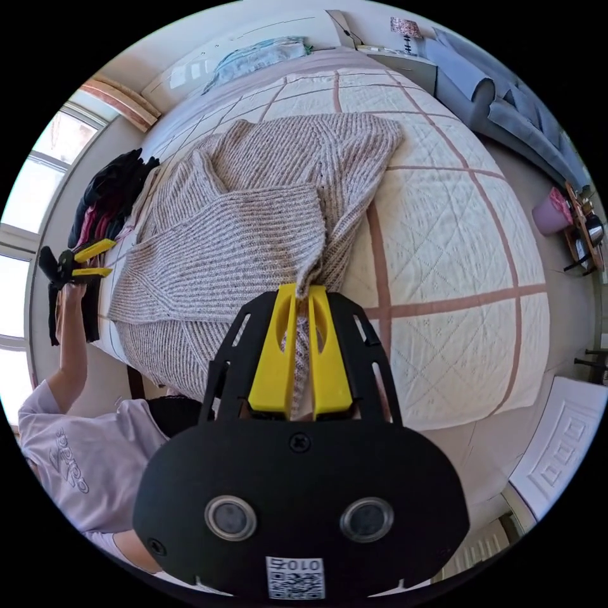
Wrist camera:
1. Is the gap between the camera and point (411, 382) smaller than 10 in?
Yes.
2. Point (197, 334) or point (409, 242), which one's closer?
Point (409, 242).
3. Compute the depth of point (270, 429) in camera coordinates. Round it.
Approximately 2 in.
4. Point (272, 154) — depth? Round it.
Approximately 9 in.
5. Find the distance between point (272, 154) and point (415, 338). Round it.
Approximately 13 in.
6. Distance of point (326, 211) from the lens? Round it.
Approximately 7 in.
